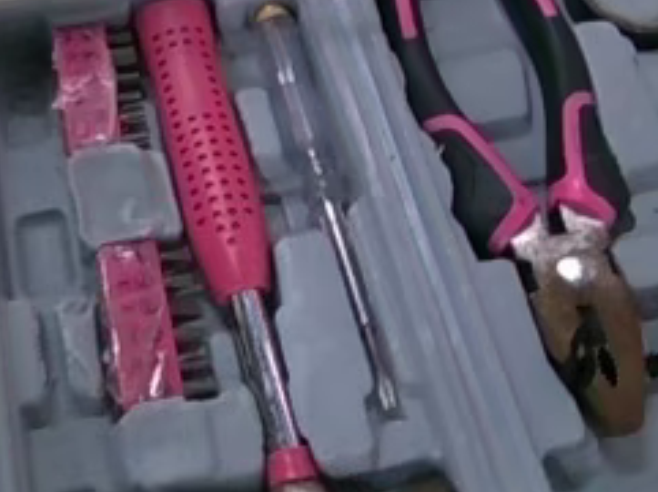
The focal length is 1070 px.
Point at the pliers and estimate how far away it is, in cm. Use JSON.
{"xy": [558, 233], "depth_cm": 29.7}
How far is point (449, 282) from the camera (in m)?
0.285
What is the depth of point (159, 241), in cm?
29.7
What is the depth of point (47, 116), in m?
0.326
